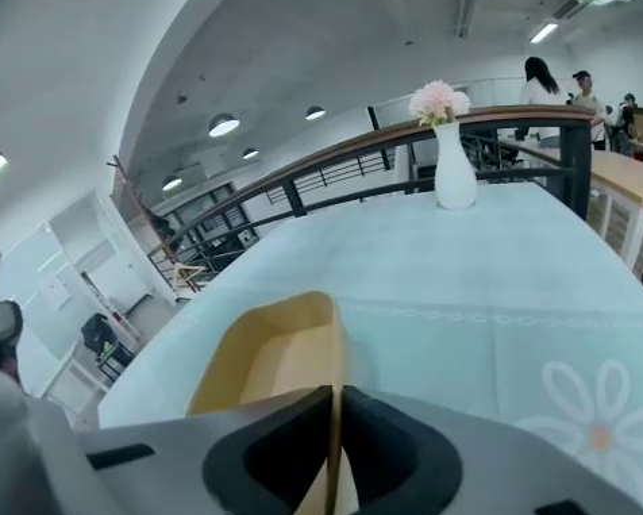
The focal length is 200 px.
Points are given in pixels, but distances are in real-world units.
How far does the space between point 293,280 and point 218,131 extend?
3713 mm

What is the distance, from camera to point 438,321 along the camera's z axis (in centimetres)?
20.6

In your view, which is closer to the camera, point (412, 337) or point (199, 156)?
point (412, 337)

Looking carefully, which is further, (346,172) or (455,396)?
(346,172)

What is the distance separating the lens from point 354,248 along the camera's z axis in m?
0.458

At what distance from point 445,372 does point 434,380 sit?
1.3cm

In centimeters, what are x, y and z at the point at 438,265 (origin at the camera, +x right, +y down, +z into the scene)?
(18.2, 0.9, 29.1)

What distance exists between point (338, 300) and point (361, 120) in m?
6.955

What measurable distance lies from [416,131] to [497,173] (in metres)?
0.325

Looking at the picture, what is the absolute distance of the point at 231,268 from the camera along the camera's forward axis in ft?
2.313

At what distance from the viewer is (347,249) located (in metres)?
0.464

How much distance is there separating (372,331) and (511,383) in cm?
15.8

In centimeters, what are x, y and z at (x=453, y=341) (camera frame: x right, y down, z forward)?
(13.6, 8.4, 17.6)

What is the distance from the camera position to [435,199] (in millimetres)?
539

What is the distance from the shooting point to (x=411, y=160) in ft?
17.266

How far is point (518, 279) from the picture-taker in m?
0.200

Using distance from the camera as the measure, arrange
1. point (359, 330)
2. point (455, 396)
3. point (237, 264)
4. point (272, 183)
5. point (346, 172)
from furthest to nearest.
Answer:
point (346, 172), point (272, 183), point (237, 264), point (359, 330), point (455, 396)

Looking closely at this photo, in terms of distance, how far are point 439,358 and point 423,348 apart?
21mm

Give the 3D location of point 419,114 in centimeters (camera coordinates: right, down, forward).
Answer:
(20.4, -32.0, 38.1)

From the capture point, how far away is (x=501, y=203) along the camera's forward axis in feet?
1.266

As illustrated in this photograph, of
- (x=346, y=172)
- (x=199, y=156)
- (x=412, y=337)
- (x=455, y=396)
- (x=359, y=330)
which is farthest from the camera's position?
(x=346, y=172)

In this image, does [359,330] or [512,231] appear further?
[512,231]

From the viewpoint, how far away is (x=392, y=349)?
20.0 centimetres
